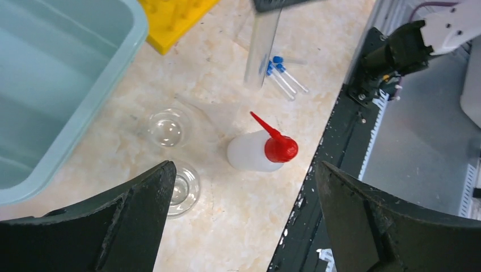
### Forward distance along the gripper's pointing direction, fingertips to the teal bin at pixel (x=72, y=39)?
23.5 centimeters

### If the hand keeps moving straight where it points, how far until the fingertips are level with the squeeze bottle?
10.8 centimeters

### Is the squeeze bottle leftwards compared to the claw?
no

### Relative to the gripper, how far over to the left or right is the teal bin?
left 23.7 centimeters

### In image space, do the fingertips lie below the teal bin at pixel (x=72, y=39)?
yes

